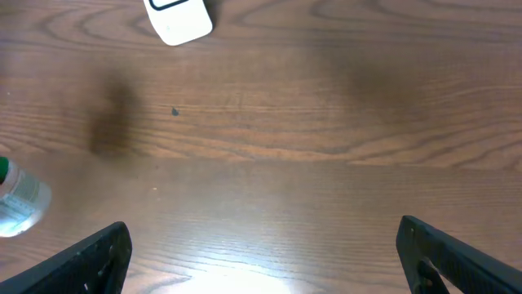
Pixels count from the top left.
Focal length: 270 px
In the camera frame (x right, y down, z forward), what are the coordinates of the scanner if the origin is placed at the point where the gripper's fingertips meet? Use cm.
(-12.2, -23.4, 32.0)
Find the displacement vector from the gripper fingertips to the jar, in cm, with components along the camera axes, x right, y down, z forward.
(-24.9, 2.1, 17.6)
